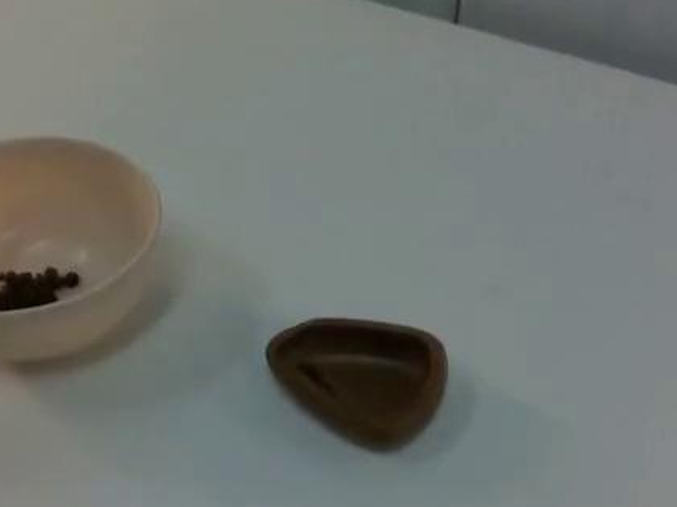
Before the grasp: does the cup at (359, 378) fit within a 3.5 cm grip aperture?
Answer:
no
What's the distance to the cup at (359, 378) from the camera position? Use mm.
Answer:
507 mm
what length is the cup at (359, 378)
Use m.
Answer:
0.091 m
